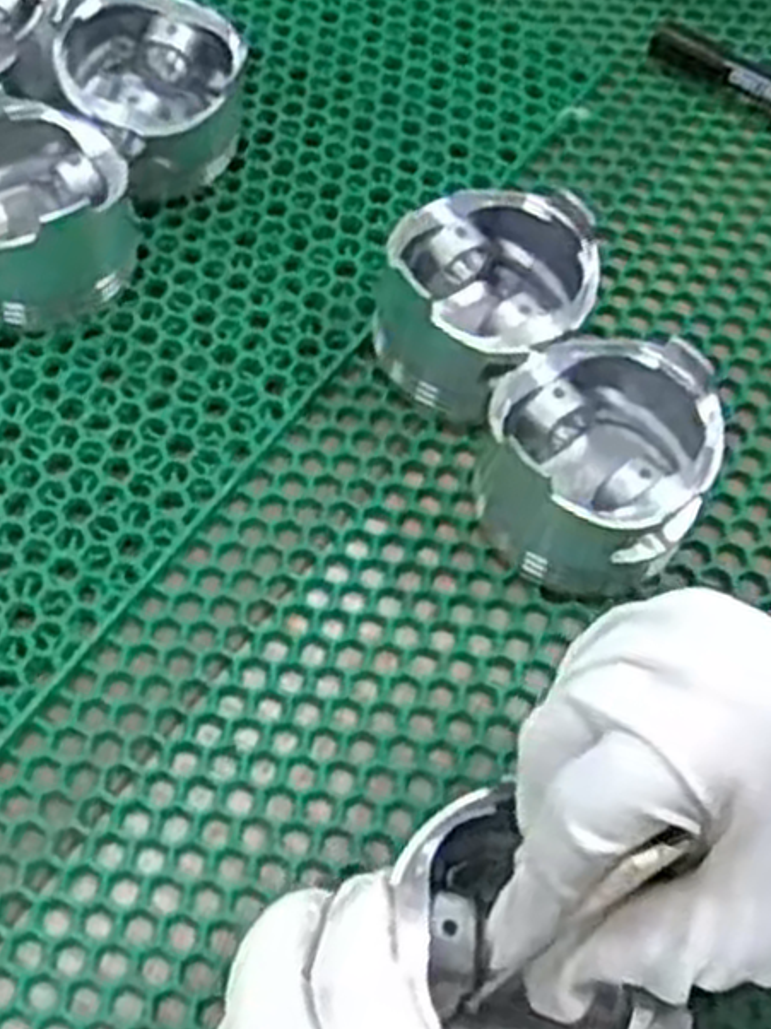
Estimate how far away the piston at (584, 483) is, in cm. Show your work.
Opposite edges: (595, 337), (595, 599)
True span ≈ 8.8 cm
Span in the image = 599 − 337 = 262 px
Focal length ≈ 1310 px
Depth = focal length × true span / span in the image = 1310 × 8.8 / 262 = 44.0 cm
